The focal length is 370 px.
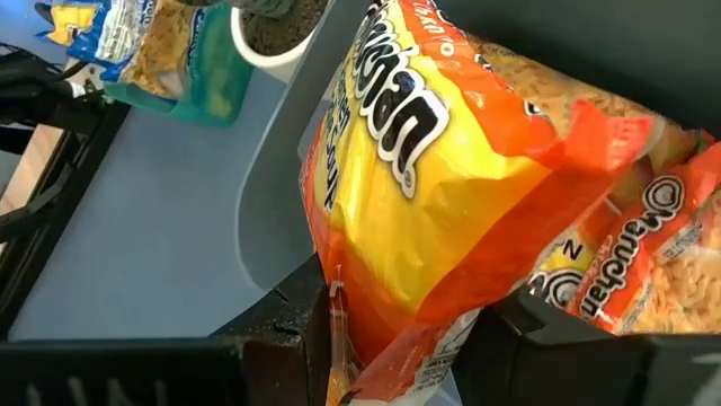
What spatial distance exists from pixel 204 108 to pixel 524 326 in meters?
0.330

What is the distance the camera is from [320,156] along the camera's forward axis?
0.115 metres

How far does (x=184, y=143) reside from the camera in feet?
1.292

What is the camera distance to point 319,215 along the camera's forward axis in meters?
0.102

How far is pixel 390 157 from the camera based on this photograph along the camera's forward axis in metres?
0.075

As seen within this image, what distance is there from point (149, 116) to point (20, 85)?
11.4cm

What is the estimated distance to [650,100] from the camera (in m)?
0.176

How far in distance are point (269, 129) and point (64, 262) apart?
48.1 centimetres

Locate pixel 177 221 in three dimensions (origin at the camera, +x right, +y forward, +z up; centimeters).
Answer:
(-19.2, 38.6, -2.0)

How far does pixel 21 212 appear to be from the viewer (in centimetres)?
45.9

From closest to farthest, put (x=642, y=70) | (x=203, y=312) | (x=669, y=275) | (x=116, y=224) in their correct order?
(x=669, y=275), (x=642, y=70), (x=203, y=312), (x=116, y=224)

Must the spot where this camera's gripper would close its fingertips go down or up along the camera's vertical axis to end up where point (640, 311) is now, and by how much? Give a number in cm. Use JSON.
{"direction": "down", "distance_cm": 2.4}

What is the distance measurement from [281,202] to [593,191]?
0.535 ft

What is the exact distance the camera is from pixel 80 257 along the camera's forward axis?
470 mm

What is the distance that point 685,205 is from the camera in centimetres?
13.5

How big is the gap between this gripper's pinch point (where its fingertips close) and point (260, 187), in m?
0.103

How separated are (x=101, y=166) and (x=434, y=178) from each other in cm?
53.3

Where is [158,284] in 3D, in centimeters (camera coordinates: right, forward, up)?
(-21.5, 39.1, -8.8)

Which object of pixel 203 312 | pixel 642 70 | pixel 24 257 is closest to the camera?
pixel 642 70

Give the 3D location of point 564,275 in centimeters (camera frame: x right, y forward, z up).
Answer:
(9.4, 16.6, -3.3)

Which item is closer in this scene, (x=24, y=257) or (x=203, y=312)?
(x=203, y=312)

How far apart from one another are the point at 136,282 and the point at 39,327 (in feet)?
0.730

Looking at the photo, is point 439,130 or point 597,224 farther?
point 597,224

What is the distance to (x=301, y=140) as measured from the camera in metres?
0.194

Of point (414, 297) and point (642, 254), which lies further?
point (642, 254)

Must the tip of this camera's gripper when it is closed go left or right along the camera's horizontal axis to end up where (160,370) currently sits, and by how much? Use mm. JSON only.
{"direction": "left", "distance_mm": 30}

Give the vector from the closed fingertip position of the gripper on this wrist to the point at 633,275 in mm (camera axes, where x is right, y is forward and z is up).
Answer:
(97, 33, -10)
